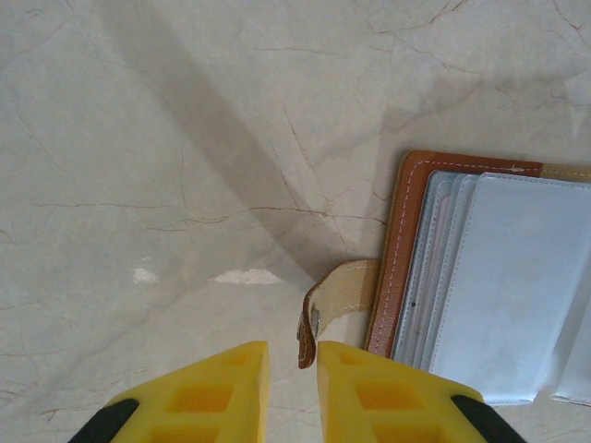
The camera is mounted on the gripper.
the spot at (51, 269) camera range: 4.5 in
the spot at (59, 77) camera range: 3.9 in
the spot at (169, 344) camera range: 5.1 in
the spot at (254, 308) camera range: 5.2 in
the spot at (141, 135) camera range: 4.2 in
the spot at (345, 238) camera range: 5.2 in
